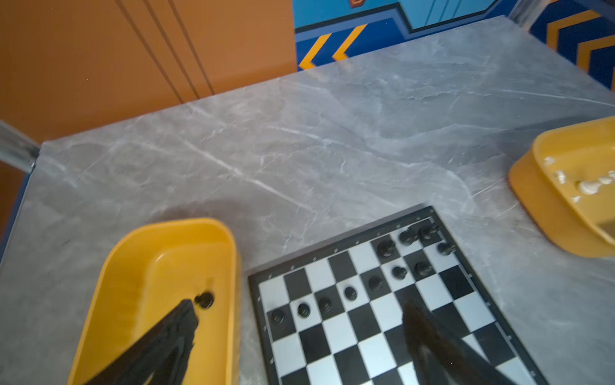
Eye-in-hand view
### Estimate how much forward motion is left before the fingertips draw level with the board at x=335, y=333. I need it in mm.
95

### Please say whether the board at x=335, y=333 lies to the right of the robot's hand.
Yes

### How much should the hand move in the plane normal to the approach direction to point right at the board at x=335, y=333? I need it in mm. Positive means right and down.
44, 170

